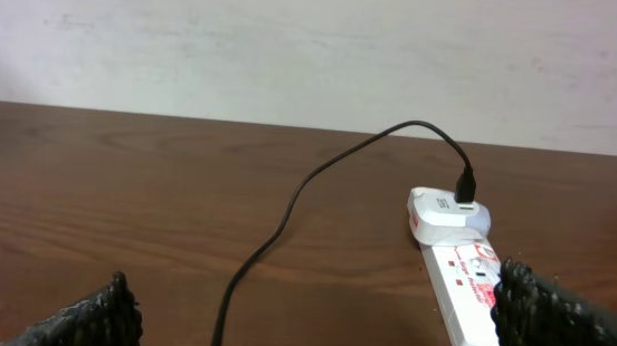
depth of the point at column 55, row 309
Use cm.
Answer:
Looks like 28.2 centimeters.
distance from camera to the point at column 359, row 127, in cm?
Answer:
Close to 62.2 centimeters.
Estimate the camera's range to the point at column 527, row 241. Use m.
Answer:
Roughly 0.388 meters.
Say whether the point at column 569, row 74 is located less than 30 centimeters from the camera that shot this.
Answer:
nope
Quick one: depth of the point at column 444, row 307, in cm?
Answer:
Approximately 29.0 centimeters.
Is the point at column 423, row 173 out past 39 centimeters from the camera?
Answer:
yep
